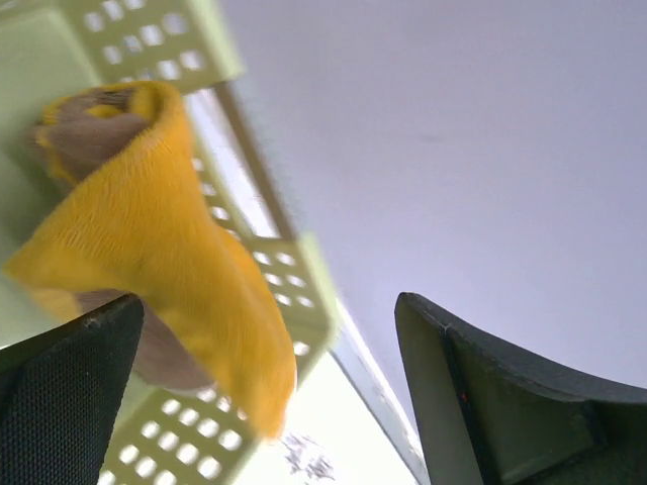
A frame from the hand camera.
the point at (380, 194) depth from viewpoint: 10.6 inches.
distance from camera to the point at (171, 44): 7.1 inches.
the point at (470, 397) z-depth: 3.7 inches.
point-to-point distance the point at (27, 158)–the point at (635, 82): 9.6 inches.
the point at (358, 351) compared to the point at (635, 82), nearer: The point at (635, 82).
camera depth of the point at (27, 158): 7.2 inches.
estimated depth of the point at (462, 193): 9.3 inches.
